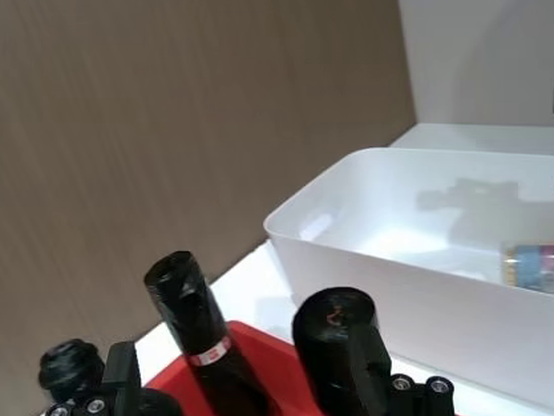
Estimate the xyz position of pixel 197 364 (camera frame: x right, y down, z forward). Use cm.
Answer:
(-6.1, 12.0, 40.3)

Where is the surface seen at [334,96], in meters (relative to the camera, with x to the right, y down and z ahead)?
(0.084, -0.167, 0.786)

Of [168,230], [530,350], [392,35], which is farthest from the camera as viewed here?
[392,35]

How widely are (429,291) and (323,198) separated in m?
0.202

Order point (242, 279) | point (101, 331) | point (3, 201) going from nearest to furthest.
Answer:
point (3, 201), point (101, 331), point (242, 279)

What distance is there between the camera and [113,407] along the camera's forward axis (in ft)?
0.509

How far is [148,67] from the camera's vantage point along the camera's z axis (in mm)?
555

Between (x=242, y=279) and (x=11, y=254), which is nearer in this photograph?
(x=11, y=254)

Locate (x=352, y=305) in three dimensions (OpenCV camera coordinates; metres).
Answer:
(0.042, 0.054, 0.305)

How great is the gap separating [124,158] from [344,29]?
409 millimetres

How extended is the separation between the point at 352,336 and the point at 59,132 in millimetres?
413

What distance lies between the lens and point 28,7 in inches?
17.91

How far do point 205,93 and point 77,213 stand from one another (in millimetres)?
208

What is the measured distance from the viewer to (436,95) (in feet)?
2.927

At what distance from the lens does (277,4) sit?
0.676m

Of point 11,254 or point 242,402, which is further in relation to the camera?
point 11,254

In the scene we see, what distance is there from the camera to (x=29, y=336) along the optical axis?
505 mm

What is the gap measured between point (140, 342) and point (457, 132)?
593 millimetres

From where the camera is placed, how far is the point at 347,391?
29.5 cm

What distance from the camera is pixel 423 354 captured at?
46.8 centimetres

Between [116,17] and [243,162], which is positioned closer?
[116,17]

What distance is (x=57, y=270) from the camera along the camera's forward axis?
0.516 meters

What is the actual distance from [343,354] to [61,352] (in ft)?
0.602
